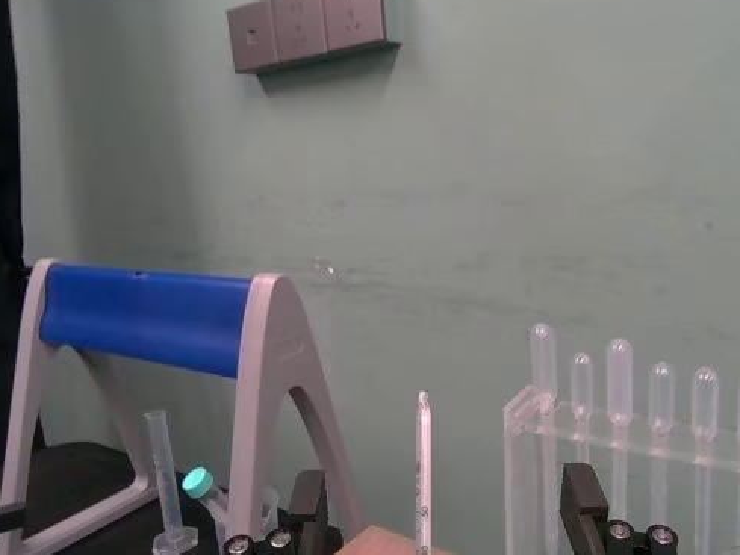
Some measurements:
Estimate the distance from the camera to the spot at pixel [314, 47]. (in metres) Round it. About 0.77 m.
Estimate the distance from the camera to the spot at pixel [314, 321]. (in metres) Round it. About 0.91 m.
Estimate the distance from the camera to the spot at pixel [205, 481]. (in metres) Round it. About 0.47 m.
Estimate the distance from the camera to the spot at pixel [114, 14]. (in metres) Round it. About 1.05 m.
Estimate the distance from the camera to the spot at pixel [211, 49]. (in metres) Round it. About 0.93 m.
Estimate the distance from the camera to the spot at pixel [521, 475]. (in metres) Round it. About 0.39 m.
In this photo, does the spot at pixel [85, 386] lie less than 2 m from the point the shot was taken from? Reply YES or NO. YES
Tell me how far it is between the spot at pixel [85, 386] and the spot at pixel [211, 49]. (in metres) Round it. 0.78 m or so.
